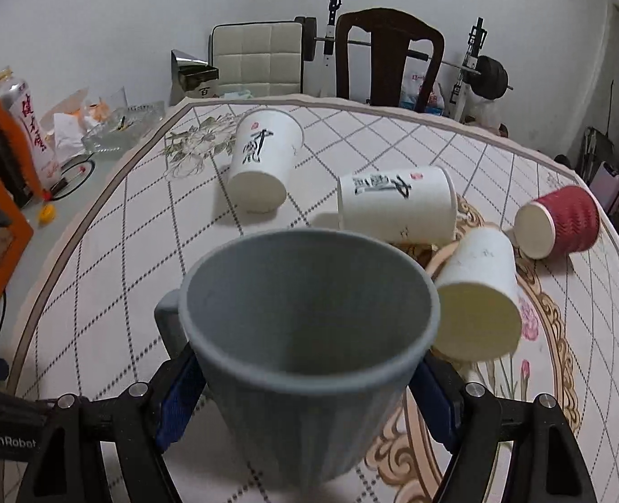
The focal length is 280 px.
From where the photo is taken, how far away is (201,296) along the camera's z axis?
0.285 feet

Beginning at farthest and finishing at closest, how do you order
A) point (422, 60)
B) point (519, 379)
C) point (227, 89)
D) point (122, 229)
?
point (422, 60)
point (227, 89)
point (122, 229)
point (519, 379)

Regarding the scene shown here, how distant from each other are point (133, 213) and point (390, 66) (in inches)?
39.24

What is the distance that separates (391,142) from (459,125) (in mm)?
202

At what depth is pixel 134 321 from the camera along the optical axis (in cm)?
17.9

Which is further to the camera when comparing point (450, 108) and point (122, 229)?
point (450, 108)

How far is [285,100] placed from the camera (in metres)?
0.434

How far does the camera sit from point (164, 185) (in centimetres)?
28.0

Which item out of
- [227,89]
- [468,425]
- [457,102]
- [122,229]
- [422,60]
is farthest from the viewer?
[457,102]

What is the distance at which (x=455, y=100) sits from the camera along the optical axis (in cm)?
165.8

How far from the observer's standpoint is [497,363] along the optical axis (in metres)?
0.169

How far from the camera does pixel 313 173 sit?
0.298 meters

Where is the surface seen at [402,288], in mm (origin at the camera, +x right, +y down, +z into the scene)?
(34, 13, 97)

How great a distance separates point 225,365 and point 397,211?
17.0 cm

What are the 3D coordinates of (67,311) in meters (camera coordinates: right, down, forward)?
(-0.216, 0.052, 0.175)

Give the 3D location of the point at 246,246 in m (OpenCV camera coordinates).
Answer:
(-0.024, -0.002, 0.104)

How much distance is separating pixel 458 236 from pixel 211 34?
1.261 metres

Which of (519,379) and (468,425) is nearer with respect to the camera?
(468,425)

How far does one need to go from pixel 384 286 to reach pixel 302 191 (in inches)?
7.58

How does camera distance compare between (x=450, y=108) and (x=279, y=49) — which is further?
(x=450, y=108)

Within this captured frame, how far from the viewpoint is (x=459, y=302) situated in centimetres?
14.7

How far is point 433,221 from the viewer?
19.4cm

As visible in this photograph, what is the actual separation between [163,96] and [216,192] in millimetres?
753
